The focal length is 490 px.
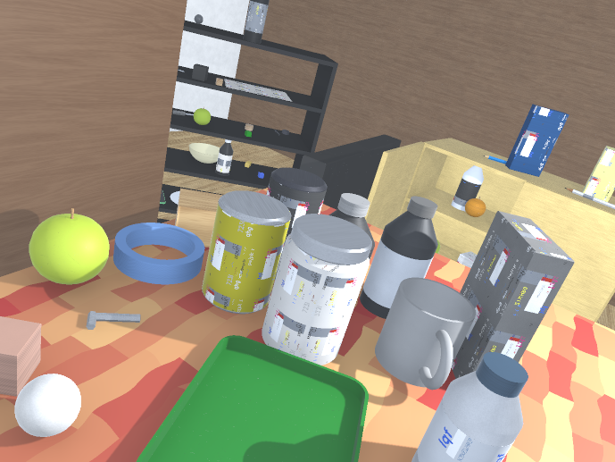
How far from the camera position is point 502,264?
0.459 meters

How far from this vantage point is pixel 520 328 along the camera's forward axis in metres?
0.443

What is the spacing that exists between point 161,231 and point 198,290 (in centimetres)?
10.4

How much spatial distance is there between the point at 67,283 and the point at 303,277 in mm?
230

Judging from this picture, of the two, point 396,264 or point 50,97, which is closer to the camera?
point 396,264

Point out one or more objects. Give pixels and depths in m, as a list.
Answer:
- bottle [470,432]: 0.327 m
- mug [424,331]: 0.447 m
- box [510,289]: 0.435 m

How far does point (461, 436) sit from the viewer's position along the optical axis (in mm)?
331

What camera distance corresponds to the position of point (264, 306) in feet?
1.685

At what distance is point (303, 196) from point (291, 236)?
116mm

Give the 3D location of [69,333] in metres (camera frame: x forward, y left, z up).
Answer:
(0.409, 0.204, -0.088)

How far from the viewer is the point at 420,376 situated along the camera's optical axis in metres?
0.454

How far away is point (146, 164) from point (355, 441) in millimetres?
761

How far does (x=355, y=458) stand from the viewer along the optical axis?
1.150 feet

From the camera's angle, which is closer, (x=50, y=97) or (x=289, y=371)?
(x=289, y=371)

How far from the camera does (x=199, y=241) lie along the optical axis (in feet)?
1.858

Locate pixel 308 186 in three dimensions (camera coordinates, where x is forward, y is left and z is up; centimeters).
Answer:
(53.6, -0.1, 4.9)

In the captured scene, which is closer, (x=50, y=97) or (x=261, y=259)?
(x=261, y=259)

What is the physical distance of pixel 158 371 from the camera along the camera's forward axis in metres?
0.398
